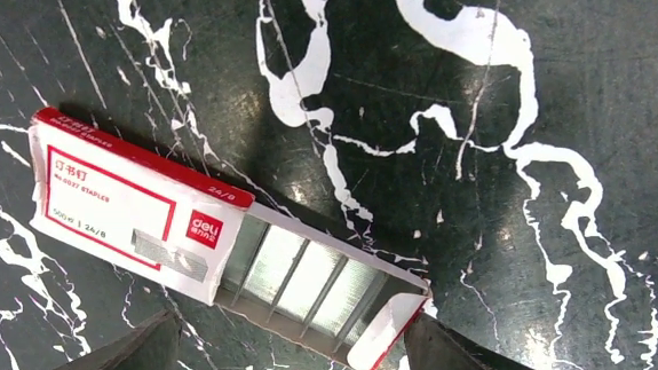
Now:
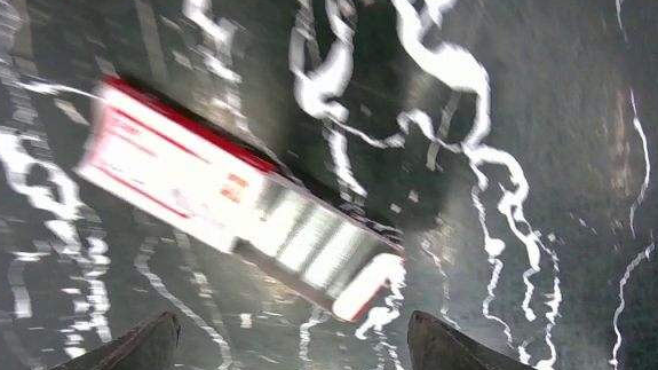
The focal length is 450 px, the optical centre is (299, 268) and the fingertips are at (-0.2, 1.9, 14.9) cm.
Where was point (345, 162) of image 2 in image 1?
[342, 181]
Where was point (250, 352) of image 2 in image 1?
out of view
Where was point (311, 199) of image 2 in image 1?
[301, 233]
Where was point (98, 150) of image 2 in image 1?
[46, 198]
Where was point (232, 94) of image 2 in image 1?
[190, 111]
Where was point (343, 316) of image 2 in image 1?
[360, 369]
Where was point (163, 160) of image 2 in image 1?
[118, 204]
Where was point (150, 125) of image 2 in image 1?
[93, 162]
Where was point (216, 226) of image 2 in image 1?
[192, 275]
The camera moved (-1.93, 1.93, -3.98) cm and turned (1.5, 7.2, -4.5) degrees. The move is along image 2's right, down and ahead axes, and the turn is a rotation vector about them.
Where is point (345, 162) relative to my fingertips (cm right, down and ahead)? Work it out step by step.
In image 1: (342, 181)
Lens distortion: small
Corrected for the turn = (342, 181) rotated by (-1.5, -7.2, 4.5) degrees = (291, 195)
Shift in x = 291 − 345 = -54 px
Pixels from centre = 291 − 299 = -8 px
Depth = (focal length × move right − pixels from centre × move ahead) ÷ shift = (450 × (-1.93) − (-8) × (-3.98)) ÷ (-54) = (-868.5 − 31.84) ÷ (-54) = -900.34 ÷ (-54) = 16.7 cm
Right of the camera = (x − centre x) × depth ÷ focal length = (345 − 299) × 16.7 ÷ 450 = 1.7 cm
Down from the camera = (y − centre y) × depth ÷ focal length = (162 − 268) × 16.7 ÷ 450 = -3.9 cm
Offset = (right, down, depth) − fingertips = (1.7, -3.9, 16.7) − (-0.2, 1.9, 14.9) = (1.9, -5.8, 1.8) cm
Is that point where the fingertips would close? no
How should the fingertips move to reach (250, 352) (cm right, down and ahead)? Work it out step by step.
In image 1: out of view, so can't triangulate
Estimated depth ≈ 22.3 cm
Right of the camera = (x − centre x) × depth ÷ focal length = (250 − 299) × 22.3 ÷ 450 = -2.4 cm
Down from the camera = (y − centre y) × depth ÷ focal length = (352 − 268) × 22.3 ÷ 450 = 4.2 cm
Offset = (right, down, depth) − fingertips = (-2.4, 4.2, 22.3) − (-0.2, 1.9, 14.9) = (-2.2, 2.3, 7.4) cm
Is that point where the fingertips would close? no
